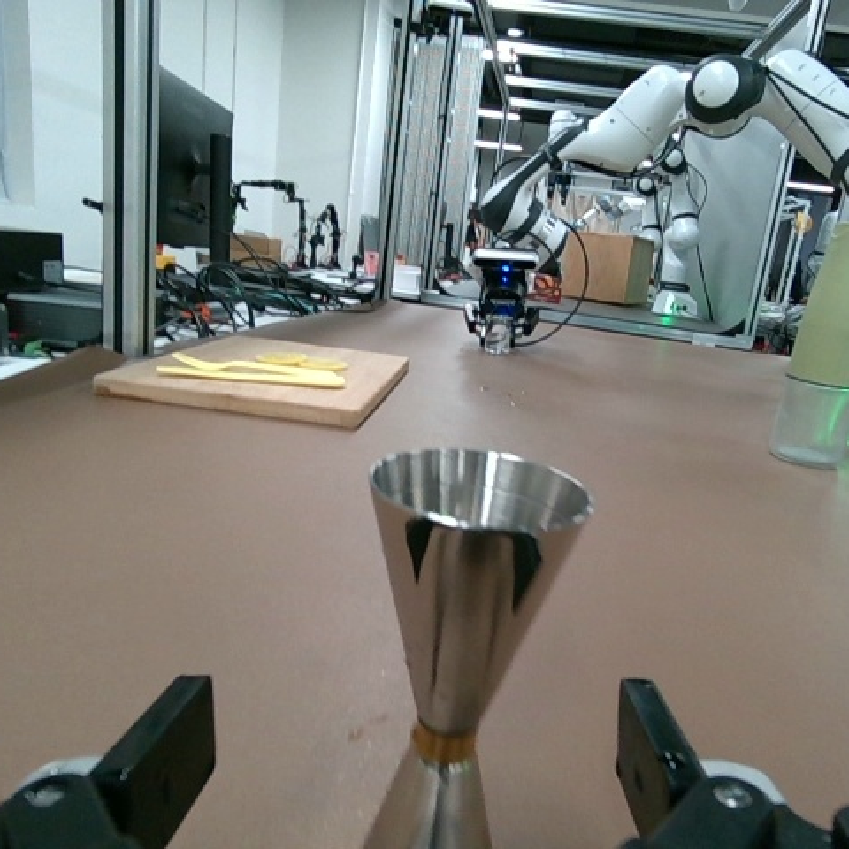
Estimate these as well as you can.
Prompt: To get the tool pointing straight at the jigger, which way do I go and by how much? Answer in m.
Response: In the plane normal to the approach direction, the tool must move to align with the jigger by 0.013 m to the right and 0.032 m up.

